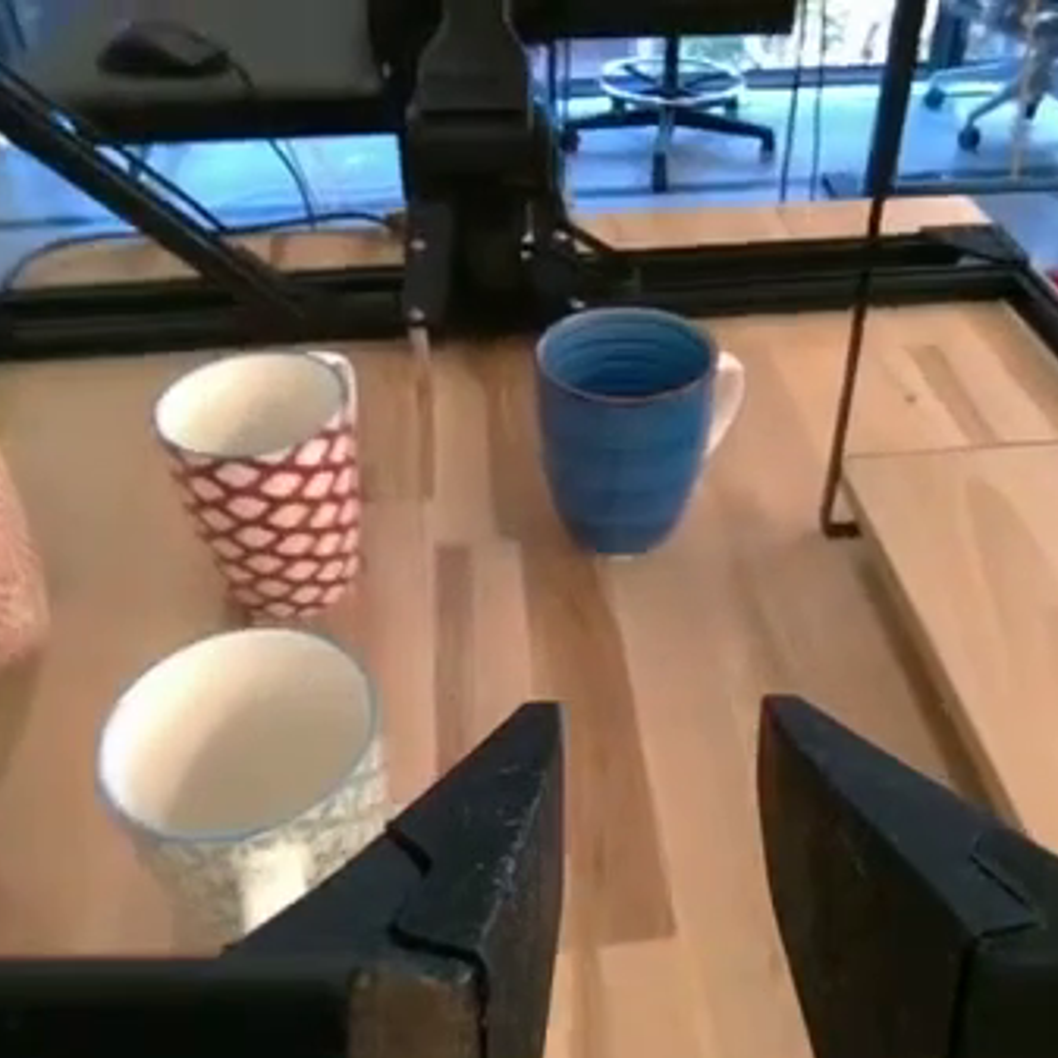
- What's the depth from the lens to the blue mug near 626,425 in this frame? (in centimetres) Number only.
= 45.6
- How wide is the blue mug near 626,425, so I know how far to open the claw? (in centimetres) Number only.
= 7.9
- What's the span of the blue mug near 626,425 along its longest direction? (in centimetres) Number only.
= 12.3
